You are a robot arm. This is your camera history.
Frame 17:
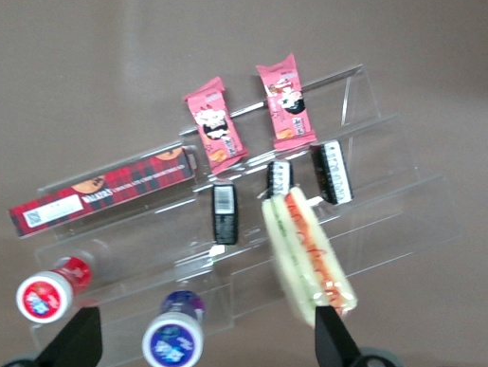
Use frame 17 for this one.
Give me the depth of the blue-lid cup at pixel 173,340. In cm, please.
34.3 cm
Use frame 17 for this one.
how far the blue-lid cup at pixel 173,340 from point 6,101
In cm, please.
45.4 cm
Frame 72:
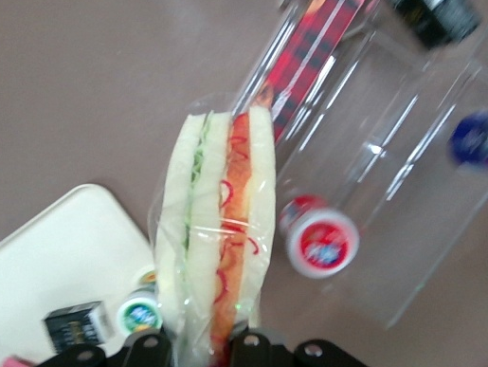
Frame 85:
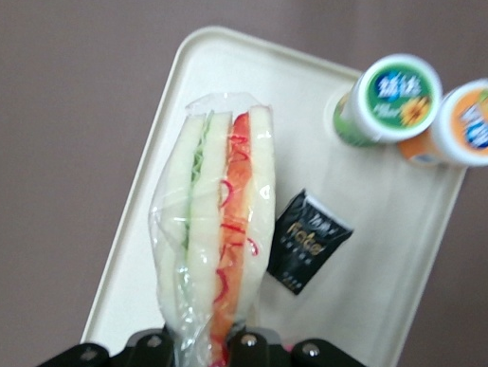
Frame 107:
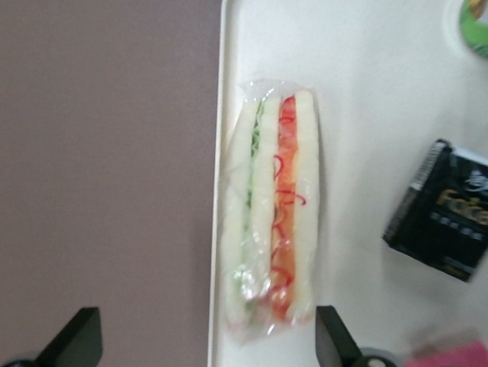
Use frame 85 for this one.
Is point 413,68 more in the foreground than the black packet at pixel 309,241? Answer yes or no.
Yes
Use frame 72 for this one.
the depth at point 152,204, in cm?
47.3 cm
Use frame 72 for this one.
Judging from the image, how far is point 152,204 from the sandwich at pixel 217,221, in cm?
34.2 cm
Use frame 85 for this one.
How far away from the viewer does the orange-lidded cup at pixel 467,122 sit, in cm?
23.7 cm
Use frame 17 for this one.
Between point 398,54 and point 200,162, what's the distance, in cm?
34.4 cm
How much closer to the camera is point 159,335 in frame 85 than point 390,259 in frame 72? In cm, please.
37.5 cm
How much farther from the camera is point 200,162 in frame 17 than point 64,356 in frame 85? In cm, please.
45.6 cm
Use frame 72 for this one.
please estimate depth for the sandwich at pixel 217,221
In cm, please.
14.9 cm
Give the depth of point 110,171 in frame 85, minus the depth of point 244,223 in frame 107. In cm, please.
7.9 cm
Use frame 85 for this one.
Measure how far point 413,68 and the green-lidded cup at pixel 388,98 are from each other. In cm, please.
2.6 cm
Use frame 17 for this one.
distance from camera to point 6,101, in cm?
54.7 cm
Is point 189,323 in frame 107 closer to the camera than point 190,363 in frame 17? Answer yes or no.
Yes
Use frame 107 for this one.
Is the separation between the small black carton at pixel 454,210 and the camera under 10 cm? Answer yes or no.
No
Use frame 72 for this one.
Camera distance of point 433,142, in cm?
46.2 cm
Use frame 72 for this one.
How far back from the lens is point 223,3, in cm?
43.3 cm
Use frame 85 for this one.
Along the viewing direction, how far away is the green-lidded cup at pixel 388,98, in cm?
23.8 cm
